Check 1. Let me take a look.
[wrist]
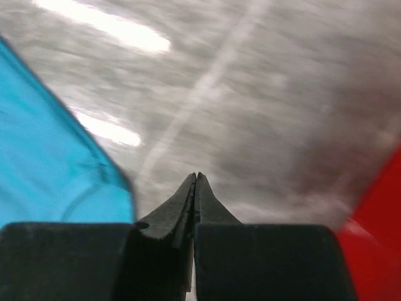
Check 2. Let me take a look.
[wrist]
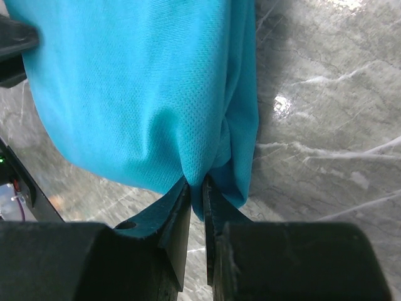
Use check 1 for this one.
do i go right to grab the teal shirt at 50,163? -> no
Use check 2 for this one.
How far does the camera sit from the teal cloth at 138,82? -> 5.6 in.
